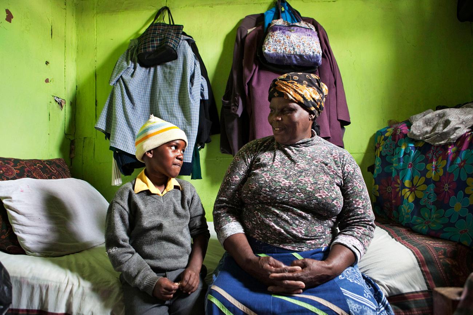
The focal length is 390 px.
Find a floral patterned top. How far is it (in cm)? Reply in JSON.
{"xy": [295, 196], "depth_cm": 131.4}
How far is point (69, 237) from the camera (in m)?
1.62
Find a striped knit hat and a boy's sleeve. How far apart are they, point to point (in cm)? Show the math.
Striped knit hat: pixel (156, 135), depth ≈ 141.8 cm
Boy's sleeve: pixel (126, 250), depth ≈ 126.7 cm
Offset across the image ≈ 38.7 cm
Depth offset = 141.8 - 126.7 = 15.1 cm
Straight-line distance = √(offset across the image² + depth offset²) = √(38.7² + 15.1²) = 41.5 cm
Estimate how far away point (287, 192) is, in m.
1.32
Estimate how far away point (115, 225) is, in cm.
129.0
